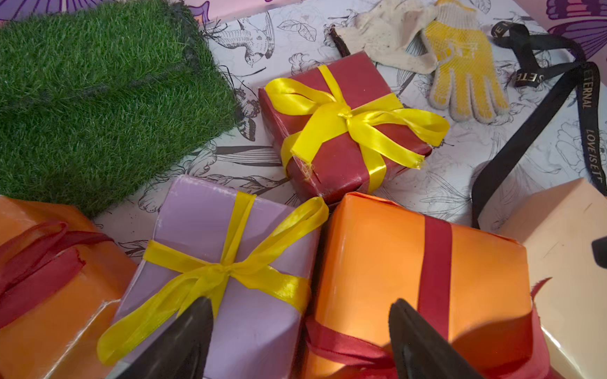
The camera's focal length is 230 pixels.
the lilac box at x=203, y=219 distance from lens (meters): 0.191
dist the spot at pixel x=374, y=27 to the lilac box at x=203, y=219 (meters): 0.371
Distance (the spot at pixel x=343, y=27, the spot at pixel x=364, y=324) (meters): 0.392
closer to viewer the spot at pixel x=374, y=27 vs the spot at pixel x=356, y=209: spot at pixel x=356, y=209
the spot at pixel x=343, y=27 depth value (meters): 0.369
